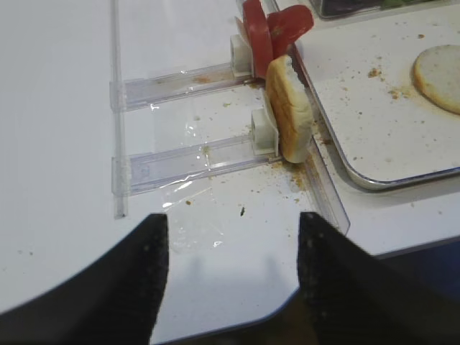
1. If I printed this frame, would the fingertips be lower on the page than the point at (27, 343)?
No.
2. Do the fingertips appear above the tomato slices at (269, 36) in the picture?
No.
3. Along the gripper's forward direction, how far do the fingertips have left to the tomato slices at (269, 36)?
It's 23.6cm.
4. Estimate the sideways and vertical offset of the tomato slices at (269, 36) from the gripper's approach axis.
Move 3.6cm right and 5.4cm up.
